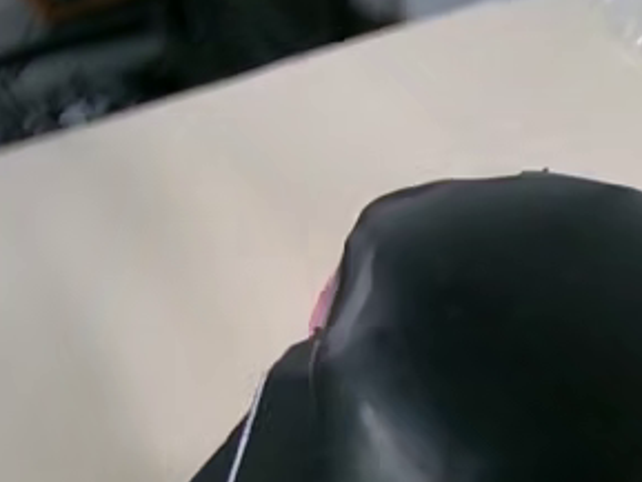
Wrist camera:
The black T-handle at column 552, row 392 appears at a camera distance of 5.7 centimeters.
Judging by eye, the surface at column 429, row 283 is 6.4 centimeters from the camera.
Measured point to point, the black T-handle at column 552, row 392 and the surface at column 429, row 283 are 1.2 centimeters apart.
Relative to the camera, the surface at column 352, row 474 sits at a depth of 6.0 centimeters.
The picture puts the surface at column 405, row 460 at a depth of 5.8 centimeters.
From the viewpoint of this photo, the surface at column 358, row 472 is 6.0 centimeters away.
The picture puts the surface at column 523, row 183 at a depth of 7.5 centimeters.
